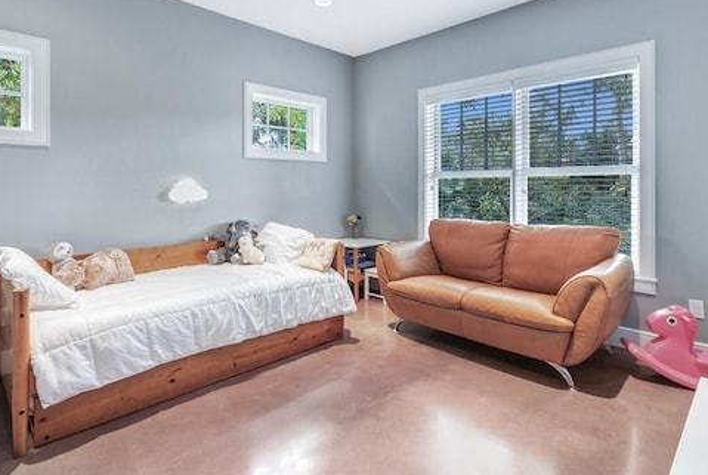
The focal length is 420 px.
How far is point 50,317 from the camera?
196 centimetres

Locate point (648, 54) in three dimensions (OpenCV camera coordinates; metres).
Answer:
(2.02, -1.27, 3.03)

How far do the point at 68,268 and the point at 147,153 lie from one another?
1.08 m

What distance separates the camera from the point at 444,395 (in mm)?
2424

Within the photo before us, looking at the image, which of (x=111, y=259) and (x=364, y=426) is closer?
(x=364, y=426)

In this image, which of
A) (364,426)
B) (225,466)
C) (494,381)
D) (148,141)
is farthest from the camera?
(148,141)

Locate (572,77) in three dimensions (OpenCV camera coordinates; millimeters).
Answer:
(1687, -1239, 3372)

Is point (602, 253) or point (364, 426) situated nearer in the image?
point (364, 426)

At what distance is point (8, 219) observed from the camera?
2.58 m

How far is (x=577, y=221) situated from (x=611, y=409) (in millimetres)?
1628

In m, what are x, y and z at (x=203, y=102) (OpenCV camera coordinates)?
(-1.30, -1.15, 3.56)

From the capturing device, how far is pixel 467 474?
174cm

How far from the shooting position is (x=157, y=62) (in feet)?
10.7

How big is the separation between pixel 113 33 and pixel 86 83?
1.46 feet

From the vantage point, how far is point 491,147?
3941 mm

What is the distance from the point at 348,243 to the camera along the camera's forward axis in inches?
176

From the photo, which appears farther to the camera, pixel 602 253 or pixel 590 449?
pixel 602 253

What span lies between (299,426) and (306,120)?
3.37 m

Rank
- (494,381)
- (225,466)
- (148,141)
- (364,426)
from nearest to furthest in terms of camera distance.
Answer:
(225,466) < (364,426) < (494,381) < (148,141)

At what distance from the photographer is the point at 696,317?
2.93 metres

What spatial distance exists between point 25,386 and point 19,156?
5.30ft

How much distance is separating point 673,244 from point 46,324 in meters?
3.78

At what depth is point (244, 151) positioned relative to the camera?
3874 mm
